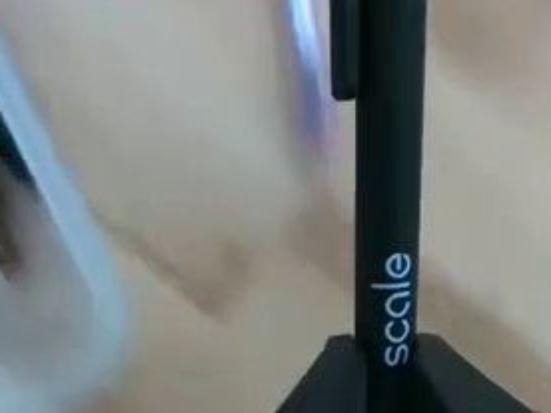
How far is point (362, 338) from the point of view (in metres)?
0.095

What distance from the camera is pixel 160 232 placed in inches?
6.78

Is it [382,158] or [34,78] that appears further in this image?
[34,78]

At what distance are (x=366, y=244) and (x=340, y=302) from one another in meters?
0.077

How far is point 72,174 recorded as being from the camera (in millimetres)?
175

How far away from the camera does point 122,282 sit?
172mm

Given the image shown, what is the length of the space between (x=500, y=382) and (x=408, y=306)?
0.285ft

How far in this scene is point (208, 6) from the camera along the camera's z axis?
0.577 feet

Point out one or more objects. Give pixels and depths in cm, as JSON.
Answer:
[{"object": "white lettering", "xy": [390, 314], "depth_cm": 9.2}, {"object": "black pen", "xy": [368, 144], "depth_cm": 9.1}]

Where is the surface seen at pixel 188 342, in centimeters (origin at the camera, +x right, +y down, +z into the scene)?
(-2.2, 3.5, 16.9)

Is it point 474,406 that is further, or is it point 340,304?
point 340,304

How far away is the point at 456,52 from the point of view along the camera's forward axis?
17.1 centimetres

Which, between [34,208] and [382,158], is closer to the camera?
[382,158]

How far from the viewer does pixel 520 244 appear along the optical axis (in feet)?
0.545

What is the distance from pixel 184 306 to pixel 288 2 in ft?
0.272

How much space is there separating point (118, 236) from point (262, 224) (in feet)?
0.123

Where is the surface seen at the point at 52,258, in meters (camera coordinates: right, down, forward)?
(-0.057, 0.014, 0.174)

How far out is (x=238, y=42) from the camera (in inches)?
6.88
